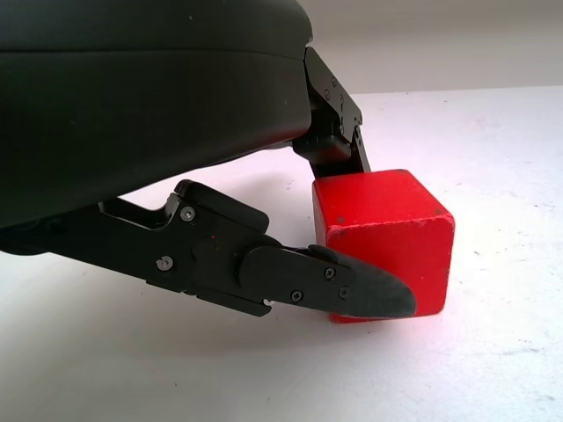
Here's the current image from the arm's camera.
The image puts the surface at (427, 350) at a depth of 14 cm.
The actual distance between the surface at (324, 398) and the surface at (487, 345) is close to 7 cm.
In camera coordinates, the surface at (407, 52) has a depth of 43 cm.
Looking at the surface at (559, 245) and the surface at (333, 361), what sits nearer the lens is the surface at (333, 361).
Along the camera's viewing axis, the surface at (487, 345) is 14 cm out.
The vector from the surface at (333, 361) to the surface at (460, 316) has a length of 6 cm.
